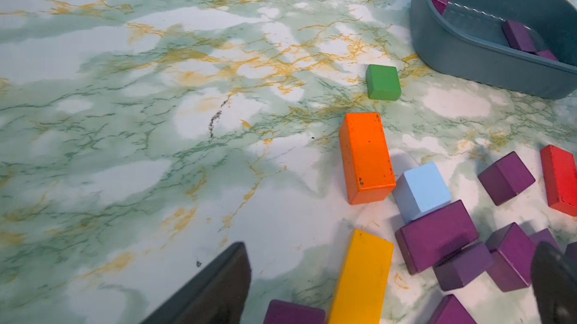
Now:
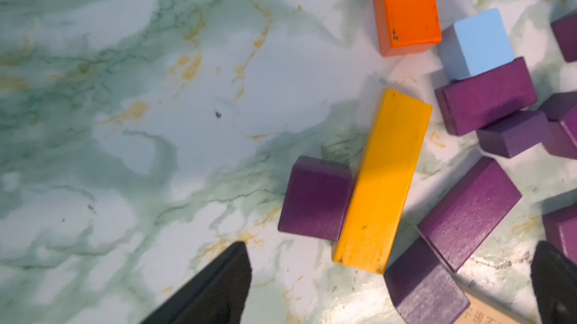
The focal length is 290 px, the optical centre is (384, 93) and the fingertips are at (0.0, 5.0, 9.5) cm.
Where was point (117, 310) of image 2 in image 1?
out of view
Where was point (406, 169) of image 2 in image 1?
[373, 309]
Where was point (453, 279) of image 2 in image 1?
out of view
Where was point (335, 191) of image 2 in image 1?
out of view
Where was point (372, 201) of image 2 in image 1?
out of view
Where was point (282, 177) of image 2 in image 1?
out of view
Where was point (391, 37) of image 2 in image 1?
[358, 183]
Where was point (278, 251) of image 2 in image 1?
out of view
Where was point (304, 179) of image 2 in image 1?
[279, 316]
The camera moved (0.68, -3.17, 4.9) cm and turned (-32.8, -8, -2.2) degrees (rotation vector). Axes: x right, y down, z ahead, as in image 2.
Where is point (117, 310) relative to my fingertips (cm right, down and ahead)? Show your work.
Match in image 1: out of view, so can't triangulate
Estimated depth ~ 14.2 cm
Right of the camera ~ -13.2 cm
Down from the camera ~ 10.0 cm
Offset = (right, down, depth) - fingertips = (-13.2, 10.0, 14.2) - (0.0, 5.0, 9.5) = (-13.2, 5.0, 4.7) cm
Between the fingers? no
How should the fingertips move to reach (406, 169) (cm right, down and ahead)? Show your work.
Match in image 1: (373, 309)
Lens distortion: small, but non-square pixels can throw off triangulation
Estimated depth ~ 16.3 cm
Right of the camera ~ 1.3 cm
Down from the camera ~ 4.0 cm
Offset = (right, down, depth) - fingertips = (1.3, 4.0, 16.3) - (0.0, 5.0, 9.5) = (1.3, -1.0, 6.8) cm
Between the fingers? no
